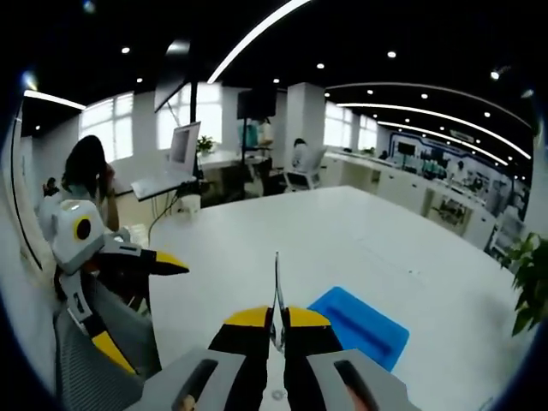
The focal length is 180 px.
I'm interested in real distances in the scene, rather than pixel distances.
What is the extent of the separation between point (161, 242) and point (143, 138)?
4063 mm

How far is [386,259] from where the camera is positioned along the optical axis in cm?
44.2

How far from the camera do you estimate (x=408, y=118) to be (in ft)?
13.25

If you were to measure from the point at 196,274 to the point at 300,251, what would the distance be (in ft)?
0.89

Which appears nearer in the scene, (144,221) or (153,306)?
(153,306)

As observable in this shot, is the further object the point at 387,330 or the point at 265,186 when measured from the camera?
the point at 265,186

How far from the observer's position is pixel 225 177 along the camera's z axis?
2657 millimetres

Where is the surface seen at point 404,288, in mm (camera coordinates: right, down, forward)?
(311, 165, 334)

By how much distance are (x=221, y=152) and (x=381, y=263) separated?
310.7 cm

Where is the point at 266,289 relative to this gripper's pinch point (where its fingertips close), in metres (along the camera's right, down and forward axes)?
(-0.022, 0.080, 0.227)

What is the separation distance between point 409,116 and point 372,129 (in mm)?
1595

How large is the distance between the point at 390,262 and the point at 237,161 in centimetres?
196.0

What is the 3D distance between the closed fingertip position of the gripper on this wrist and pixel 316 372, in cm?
8.3

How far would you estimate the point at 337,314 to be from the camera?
287 mm

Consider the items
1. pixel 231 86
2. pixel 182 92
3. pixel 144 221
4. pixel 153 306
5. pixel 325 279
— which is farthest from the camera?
pixel 231 86

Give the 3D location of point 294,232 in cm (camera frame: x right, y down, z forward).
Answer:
(6.1, 3.8, 56.7)

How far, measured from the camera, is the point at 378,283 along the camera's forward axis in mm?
360

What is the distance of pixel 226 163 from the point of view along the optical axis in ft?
6.50

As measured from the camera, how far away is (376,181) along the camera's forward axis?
358.0 cm

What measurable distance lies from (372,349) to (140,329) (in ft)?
1.31

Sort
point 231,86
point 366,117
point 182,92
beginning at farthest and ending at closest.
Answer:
1. point 366,117
2. point 231,86
3. point 182,92

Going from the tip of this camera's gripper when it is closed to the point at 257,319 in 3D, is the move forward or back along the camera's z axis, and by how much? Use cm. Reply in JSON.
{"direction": "back", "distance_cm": 4.3}

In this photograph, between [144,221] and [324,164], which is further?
[324,164]

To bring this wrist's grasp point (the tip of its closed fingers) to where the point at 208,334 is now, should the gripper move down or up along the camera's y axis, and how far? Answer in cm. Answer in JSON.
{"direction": "down", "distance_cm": 12.9}

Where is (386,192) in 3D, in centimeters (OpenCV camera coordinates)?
(164.5, -42.1, 230.8)

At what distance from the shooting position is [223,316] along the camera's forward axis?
284mm

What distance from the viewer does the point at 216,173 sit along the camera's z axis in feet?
9.14
